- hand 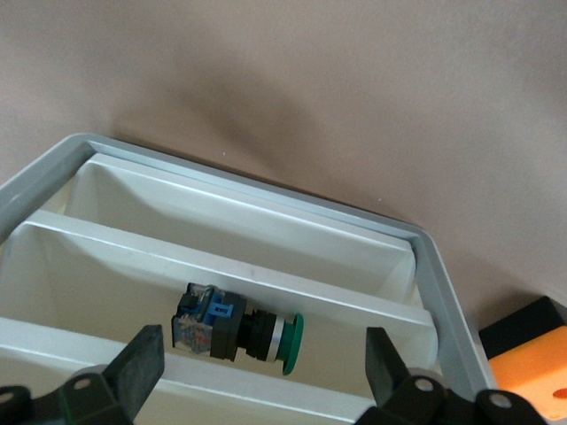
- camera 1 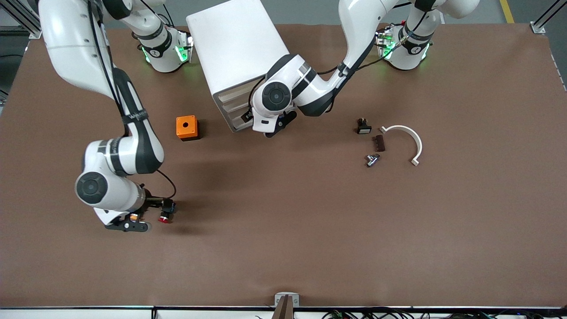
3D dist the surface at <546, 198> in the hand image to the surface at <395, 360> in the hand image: 21.0 cm
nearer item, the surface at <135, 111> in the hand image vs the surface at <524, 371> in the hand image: the surface at <135, 111> in the hand image
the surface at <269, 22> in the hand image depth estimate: 20.0 cm
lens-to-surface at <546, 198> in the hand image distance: 24.9 cm
